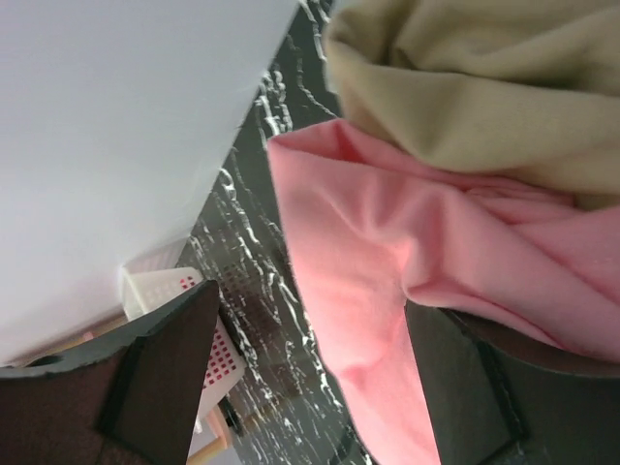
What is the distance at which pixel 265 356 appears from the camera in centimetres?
51.3

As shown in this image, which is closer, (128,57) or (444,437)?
(444,437)

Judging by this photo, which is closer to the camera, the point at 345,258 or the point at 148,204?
the point at 345,258

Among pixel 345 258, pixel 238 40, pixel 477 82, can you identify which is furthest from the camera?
pixel 238 40

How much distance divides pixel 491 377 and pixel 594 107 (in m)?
0.064

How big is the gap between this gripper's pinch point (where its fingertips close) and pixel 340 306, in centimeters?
1.7

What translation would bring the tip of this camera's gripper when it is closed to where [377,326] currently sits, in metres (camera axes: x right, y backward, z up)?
(0.027, -0.003, -0.017)

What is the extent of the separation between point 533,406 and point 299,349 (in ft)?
1.210

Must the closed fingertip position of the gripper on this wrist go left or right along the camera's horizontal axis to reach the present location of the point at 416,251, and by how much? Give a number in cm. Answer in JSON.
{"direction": "right", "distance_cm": 3.3}

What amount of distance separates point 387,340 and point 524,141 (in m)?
0.093

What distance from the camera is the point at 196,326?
0.120 m

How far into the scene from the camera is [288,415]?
52.8 cm

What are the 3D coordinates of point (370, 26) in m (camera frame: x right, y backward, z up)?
(0.017, -0.112, 0.063)

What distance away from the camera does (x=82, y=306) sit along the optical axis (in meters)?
0.671

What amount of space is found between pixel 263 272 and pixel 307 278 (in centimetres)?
26.4

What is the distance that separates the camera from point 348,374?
175 mm

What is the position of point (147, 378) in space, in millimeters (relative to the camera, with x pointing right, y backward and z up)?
(-38, -86, -32)

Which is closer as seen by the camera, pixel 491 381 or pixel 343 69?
pixel 491 381

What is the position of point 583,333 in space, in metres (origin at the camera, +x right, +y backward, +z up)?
(0.065, -0.091, -0.023)

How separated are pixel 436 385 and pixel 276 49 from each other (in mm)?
240

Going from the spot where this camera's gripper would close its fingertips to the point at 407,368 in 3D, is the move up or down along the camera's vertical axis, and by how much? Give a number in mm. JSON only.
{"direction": "down", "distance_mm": 35}

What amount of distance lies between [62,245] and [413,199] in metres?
0.397

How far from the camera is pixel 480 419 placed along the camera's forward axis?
82 mm

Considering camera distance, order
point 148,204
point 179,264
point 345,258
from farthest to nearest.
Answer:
point 179,264
point 148,204
point 345,258

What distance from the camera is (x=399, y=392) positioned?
162 millimetres

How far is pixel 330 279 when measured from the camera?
151 millimetres

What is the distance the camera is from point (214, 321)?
5.57 inches
